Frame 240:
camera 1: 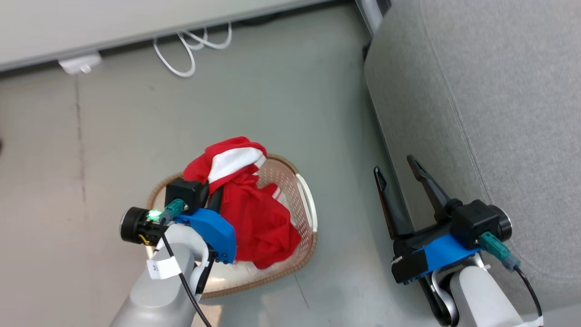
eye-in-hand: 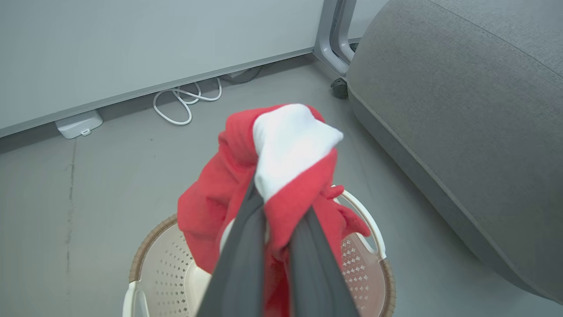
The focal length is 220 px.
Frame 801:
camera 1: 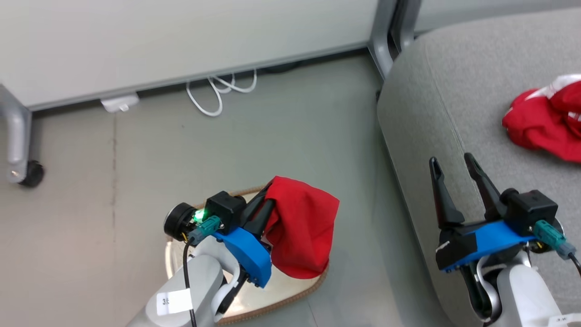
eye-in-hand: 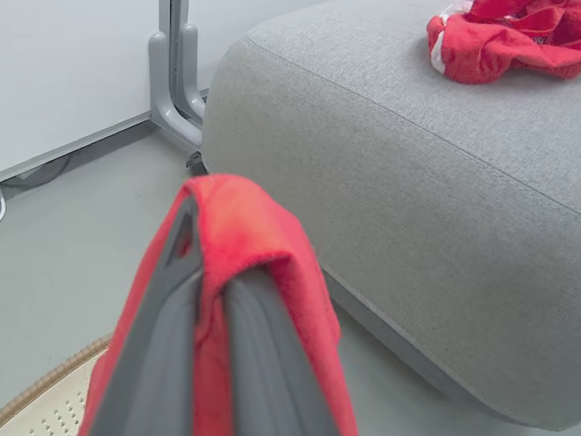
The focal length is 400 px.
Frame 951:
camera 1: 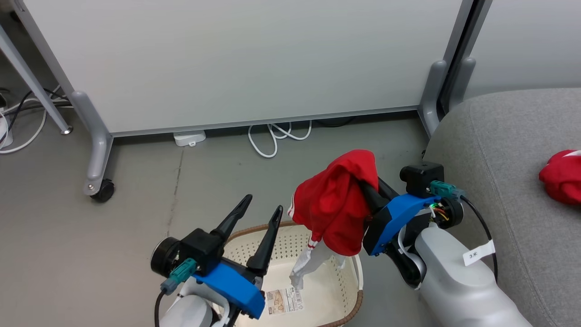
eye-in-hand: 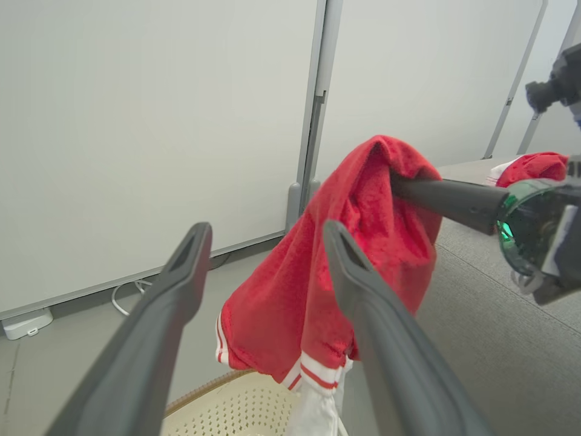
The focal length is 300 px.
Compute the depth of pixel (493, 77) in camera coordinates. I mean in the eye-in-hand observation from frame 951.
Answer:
Approximately 1192 millimeters
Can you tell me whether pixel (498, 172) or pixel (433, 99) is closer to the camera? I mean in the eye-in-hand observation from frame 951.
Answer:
Pixel (498, 172)
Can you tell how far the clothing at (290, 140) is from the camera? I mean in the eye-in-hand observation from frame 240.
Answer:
Approximately 84 millimeters
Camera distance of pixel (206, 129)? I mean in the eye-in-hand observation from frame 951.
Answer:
Approximately 651 millimeters
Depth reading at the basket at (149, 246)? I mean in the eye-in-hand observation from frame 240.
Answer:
Approximately 259 millimeters
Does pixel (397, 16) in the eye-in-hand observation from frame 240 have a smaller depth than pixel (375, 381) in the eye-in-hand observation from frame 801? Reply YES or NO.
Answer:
YES
